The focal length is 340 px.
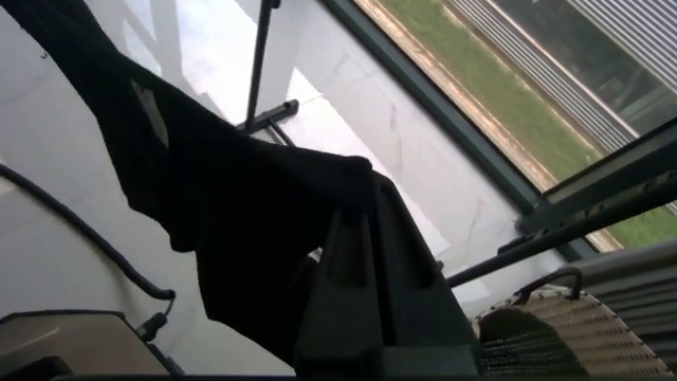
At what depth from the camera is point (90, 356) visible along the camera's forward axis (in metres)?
0.525

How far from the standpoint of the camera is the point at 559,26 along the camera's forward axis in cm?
99.4

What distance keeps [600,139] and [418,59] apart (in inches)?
27.23

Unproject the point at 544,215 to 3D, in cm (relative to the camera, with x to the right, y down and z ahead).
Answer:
(70.5, 8.2, 115.2)

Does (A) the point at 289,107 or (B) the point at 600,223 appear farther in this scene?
(A) the point at 289,107

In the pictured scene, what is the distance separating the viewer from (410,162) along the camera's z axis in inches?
49.08

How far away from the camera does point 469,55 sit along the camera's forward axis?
1.220m

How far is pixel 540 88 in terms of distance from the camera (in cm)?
111.3

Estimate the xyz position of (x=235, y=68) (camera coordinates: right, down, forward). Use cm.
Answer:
(-35.2, -42.4, 117.1)

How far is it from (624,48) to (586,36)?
0.099 meters

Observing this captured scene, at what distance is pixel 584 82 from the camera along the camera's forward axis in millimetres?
1023

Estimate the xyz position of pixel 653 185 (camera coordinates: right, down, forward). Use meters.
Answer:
(0.389, -0.007, 0.414)

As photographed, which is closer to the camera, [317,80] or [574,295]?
[574,295]

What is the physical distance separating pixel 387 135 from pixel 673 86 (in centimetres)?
79.9

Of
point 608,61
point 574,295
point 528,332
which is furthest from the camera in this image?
point 608,61

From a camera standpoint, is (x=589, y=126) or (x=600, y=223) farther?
(x=589, y=126)

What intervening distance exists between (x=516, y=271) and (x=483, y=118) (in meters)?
0.575

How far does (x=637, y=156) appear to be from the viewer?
929mm

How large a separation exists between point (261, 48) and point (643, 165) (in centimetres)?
103.2

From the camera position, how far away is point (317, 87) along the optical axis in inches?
49.78

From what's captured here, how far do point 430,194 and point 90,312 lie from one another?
3.287 ft

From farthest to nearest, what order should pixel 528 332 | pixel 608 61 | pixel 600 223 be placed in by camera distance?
pixel 608 61 → pixel 528 332 → pixel 600 223

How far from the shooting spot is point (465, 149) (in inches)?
52.71
